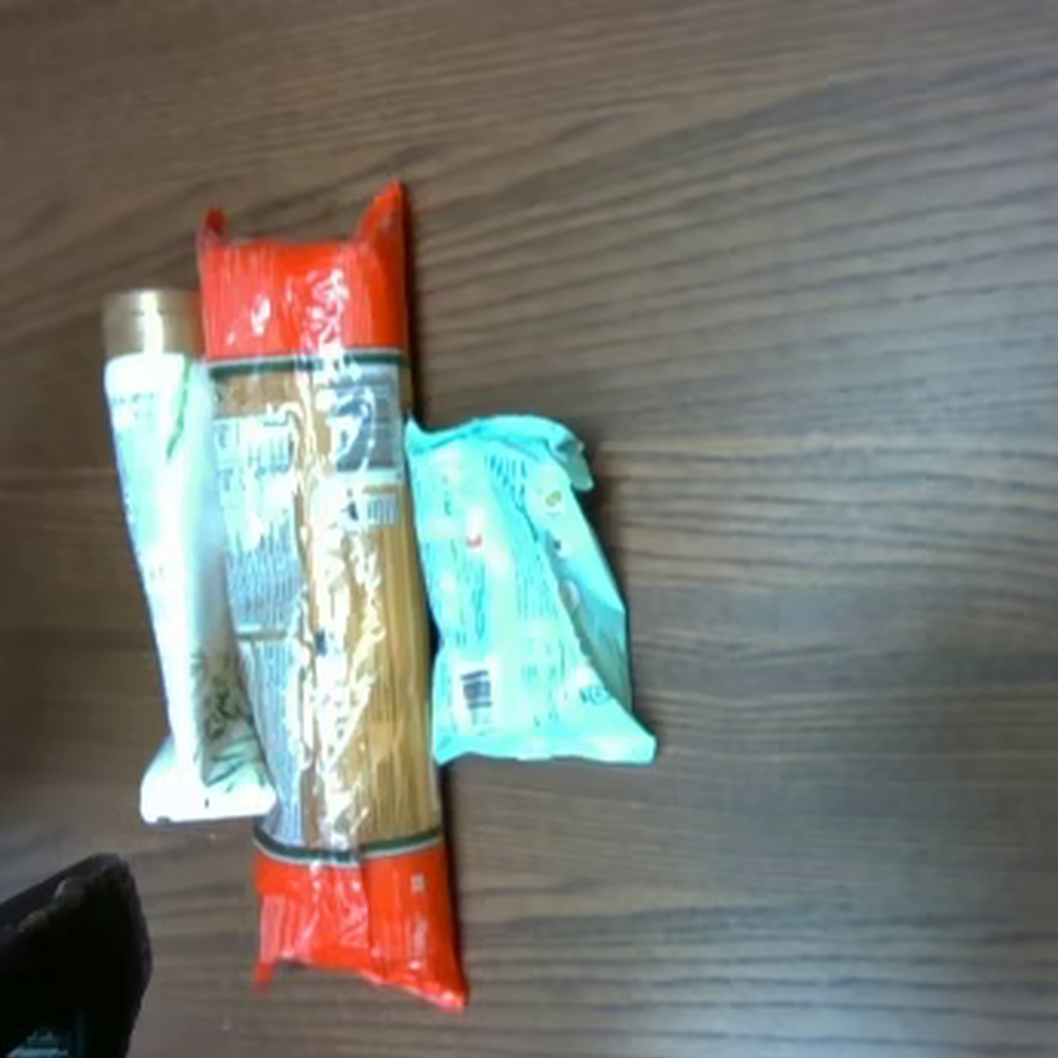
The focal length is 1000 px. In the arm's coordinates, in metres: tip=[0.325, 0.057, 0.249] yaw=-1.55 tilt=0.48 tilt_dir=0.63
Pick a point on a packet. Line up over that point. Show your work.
Packet: pixel (532, 673)
Spot straight below the gripper: (844, 619)
Error right in the image ~ -0.106 m
Error up in the image ~ -0.020 m
Image right, in the arm's axes = (cos(yaw), sin(yaw)) = (cos(-1.55), sin(-1.55)) = (0.021, -1.000)
Image up, in the arm's axes = (-sin(yaw), cos(yaw)) = (1.000, 0.021)
Move = error right * image right + error up * image up = -0.106 * (0.021, -1.000) + (-0.020) * (1.000, 0.021) = (-0.022, 0.106) m
Goal = tip + move = (0.325, 0.057) + (-0.022, 0.106) = (0.303, 0.163) m
Length of the move = sqrt((-0.022)**2 + 0.106**2) = 0.108 m
Lined up before moving (within 0.02 m)? 0.108 >= 0.02, so no
